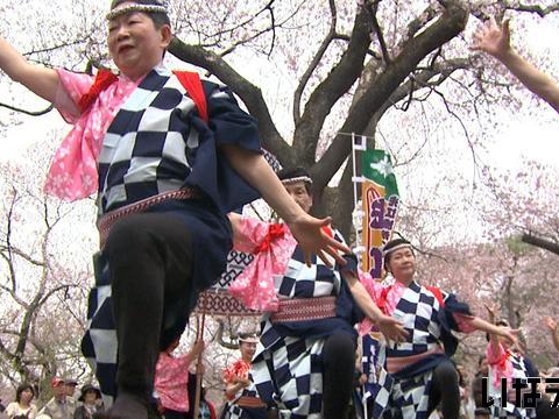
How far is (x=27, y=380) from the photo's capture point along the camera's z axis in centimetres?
1830

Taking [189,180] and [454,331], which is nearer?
[189,180]

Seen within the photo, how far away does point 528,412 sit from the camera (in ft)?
29.6

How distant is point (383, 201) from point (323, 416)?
5.94 m

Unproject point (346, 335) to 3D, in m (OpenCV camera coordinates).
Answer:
(0.41, 0.78, 5.21)

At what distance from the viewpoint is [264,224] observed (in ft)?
18.1

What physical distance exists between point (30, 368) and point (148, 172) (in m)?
18.7

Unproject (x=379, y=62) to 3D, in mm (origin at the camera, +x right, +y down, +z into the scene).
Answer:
(1549, -2292, 13113)

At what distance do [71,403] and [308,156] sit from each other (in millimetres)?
5120

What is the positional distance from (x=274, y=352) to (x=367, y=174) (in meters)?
5.70

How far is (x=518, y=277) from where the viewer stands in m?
30.7

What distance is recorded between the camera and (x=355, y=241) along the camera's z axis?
36.2 feet

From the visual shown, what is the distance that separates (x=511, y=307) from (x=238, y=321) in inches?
418

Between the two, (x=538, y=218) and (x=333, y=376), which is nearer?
(x=333, y=376)

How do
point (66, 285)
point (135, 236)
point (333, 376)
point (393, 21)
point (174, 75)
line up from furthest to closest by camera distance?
point (66, 285), point (393, 21), point (333, 376), point (174, 75), point (135, 236)

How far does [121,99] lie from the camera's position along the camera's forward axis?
10.4 ft

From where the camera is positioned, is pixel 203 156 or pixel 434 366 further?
pixel 434 366

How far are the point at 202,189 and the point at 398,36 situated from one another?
34.3ft

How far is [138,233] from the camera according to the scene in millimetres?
2538

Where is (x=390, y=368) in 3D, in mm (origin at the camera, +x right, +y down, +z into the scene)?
(884, 1264, 6699)

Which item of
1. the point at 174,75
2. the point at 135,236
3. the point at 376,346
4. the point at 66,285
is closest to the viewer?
the point at 135,236

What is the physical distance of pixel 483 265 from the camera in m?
27.4

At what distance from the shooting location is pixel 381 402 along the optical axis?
680 cm
